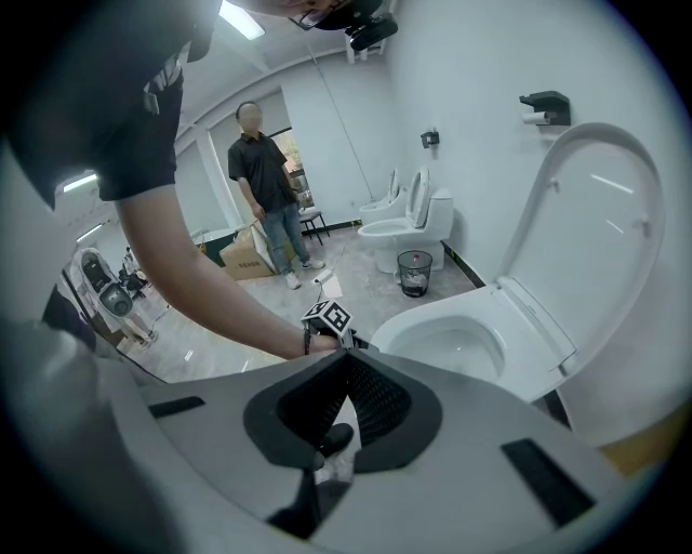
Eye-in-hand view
Say which is nearer to the lens: point (x=241, y=328) or point (x=307, y=294). Answer: Point (x=241, y=328).
What's the depth to point (x=355, y=316)? Round it. Answer: ~113 cm.
What's the depth to point (x=307, y=136)? Round it. Answer: ~212 cm.
Order point (x=239, y=265) and point (x=453, y=160) by distance to the camera: which is closest? Answer: Point (x=453, y=160).
Estimate the distance that separates point (x=307, y=136) and point (x=307, y=294). Round it. Answer: ~242 cm.
